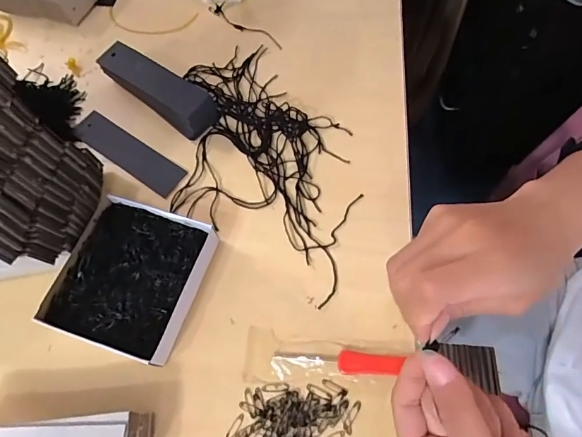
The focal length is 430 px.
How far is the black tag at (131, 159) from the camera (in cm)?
40.1
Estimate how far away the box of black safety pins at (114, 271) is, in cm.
32.9
